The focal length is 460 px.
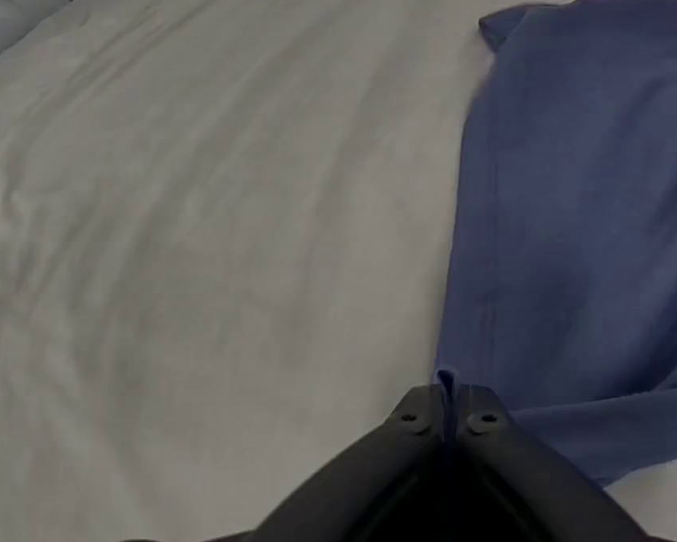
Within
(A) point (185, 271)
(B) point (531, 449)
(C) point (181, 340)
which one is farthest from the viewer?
(A) point (185, 271)

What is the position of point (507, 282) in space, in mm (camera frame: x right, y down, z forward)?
(68, 6, 178)

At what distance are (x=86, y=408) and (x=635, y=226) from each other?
27.0 centimetres

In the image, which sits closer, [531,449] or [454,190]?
[531,449]

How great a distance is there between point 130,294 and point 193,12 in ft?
1.42

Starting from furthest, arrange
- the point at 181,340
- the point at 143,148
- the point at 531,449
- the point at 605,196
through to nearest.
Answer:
the point at 143,148
the point at 181,340
the point at 605,196
the point at 531,449

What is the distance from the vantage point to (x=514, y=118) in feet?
0.73

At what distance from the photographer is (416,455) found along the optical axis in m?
0.08

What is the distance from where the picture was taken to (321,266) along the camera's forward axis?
21.5 centimetres

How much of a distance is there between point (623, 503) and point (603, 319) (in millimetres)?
71

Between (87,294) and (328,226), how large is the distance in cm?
14.7

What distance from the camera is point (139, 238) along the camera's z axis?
25.9 centimetres

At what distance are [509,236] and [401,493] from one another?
140mm

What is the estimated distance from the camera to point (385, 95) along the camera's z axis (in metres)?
0.29

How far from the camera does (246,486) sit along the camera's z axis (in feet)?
0.55

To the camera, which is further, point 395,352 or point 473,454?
point 395,352

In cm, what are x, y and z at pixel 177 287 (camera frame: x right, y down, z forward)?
(-8.3, 1.0, 23.0)

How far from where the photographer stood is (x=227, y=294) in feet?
0.72

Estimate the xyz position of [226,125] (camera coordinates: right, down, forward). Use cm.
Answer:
(-8.2, -9.8, 30.7)

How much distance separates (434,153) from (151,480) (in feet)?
0.70

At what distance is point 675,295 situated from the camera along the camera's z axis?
0.15 metres

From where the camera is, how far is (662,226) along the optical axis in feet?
0.53
